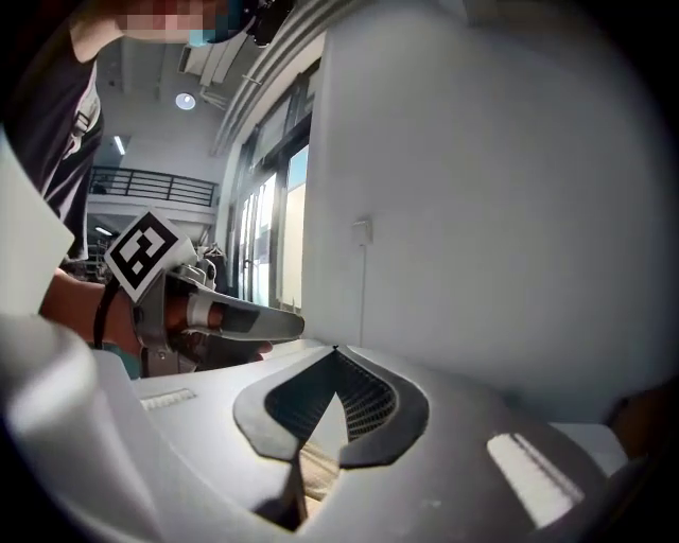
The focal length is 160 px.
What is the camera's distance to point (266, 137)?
2.263 metres

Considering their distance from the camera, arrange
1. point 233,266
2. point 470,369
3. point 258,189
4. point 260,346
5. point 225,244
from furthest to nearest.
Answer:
point 225,244, point 233,266, point 258,189, point 470,369, point 260,346

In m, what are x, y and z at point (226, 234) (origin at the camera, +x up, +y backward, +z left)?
(0.771, -3.183, 2.537)

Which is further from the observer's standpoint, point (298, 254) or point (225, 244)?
point (225, 244)

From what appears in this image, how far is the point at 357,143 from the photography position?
641 millimetres

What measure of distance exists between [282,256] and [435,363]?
158.5cm

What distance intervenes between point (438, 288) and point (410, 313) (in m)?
0.122

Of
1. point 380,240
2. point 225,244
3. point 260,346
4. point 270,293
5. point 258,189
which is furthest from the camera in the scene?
point 225,244

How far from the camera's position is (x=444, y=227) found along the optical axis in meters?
0.430

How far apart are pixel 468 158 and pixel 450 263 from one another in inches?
13.58

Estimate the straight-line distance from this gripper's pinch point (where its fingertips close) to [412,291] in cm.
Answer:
45.8

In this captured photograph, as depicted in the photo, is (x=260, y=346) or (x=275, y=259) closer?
(x=260, y=346)

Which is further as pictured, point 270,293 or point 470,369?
point 270,293

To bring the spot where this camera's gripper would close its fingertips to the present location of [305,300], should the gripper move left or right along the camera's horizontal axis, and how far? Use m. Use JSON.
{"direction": "left", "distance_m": 0.167}

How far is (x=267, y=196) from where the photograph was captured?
1.955 metres

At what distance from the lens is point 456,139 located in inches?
14.63

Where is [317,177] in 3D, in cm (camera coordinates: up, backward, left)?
(50.3, -81.0, 11.1)

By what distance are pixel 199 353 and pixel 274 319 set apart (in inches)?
3.64

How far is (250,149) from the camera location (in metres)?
2.766

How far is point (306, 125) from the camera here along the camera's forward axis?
1.293 metres

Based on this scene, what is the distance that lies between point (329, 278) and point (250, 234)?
2.017 meters

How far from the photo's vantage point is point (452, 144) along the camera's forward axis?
38.4cm

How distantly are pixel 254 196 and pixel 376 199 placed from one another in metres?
2.365

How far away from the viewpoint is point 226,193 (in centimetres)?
313.1

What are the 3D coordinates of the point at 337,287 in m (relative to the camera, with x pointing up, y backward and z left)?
(-0.085, -0.703, 0.000)

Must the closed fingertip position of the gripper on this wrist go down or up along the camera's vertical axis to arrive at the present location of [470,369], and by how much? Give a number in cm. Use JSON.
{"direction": "down", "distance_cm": 24.2}

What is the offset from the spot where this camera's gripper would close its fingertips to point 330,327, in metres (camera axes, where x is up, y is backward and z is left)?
(-0.219, -0.610, 0.028)
